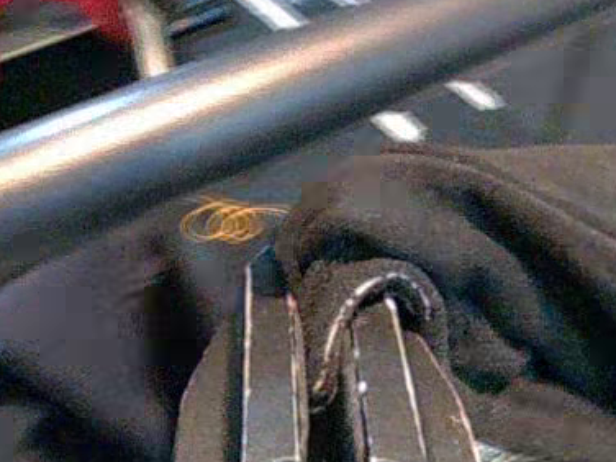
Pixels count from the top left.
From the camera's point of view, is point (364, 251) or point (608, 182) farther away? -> point (608, 182)
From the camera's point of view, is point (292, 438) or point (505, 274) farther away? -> point (505, 274)
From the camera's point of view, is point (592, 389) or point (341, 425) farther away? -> point (592, 389)
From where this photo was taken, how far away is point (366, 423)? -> ~2.8 in
